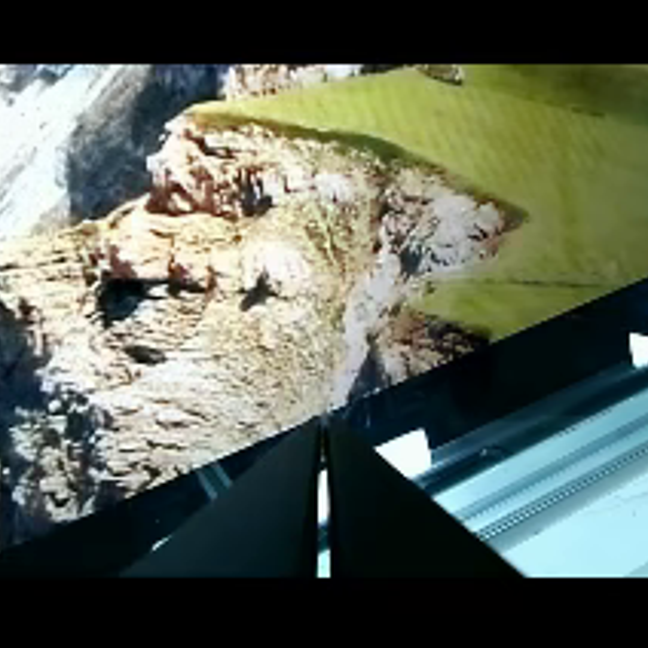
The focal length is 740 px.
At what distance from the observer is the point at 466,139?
0.33 metres

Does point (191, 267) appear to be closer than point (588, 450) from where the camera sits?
Yes

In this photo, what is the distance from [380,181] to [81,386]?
0.15 m

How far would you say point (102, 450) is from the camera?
28.6 cm

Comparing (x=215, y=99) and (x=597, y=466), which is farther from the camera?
(x=597, y=466)

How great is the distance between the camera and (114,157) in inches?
10.57

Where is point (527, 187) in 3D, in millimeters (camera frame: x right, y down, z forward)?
(95, -64, 349)

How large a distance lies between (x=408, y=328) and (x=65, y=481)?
159mm

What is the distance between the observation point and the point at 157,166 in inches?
10.84

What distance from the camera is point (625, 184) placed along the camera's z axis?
37.4 centimetres

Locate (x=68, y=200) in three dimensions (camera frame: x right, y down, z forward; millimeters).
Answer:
(-93, -45, 265)

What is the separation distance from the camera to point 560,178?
0.36 m

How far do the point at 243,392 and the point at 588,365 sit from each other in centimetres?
19.2

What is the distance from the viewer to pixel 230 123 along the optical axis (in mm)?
284

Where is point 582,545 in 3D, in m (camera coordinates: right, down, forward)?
(0.144, 0.124, 0.412)

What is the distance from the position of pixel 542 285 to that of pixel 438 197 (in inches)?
2.98

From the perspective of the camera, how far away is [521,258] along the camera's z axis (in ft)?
1.16

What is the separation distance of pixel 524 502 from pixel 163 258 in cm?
23.3

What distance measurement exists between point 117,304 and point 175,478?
0.252 feet

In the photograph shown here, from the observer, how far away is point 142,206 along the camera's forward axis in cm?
27.5
